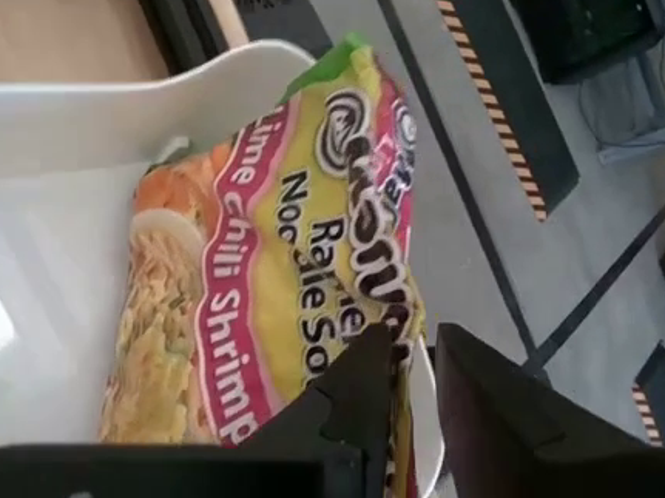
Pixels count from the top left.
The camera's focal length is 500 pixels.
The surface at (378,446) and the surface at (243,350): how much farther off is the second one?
5.2 cm
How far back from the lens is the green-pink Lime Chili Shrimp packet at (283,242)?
12.5 cm
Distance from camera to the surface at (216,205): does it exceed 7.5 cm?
yes
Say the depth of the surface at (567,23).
213.8 cm
